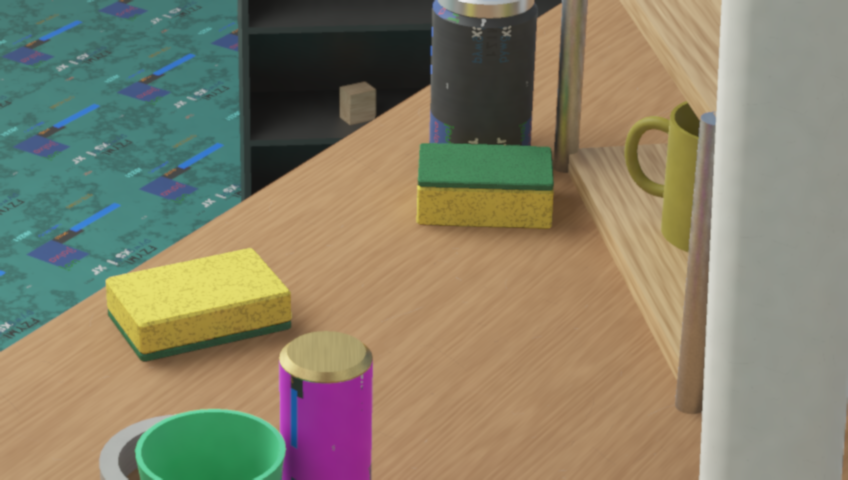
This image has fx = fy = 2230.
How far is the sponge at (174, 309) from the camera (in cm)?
153.3
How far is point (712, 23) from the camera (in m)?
1.508
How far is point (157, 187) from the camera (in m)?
3.185
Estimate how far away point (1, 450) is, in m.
1.408
